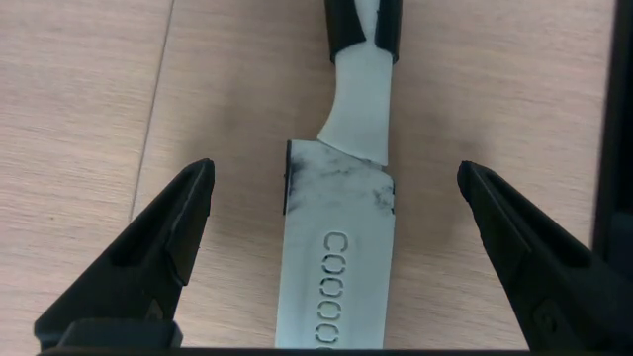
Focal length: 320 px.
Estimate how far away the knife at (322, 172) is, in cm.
13.2
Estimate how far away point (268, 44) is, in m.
0.166
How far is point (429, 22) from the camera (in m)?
0.166
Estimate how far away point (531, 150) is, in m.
0.158
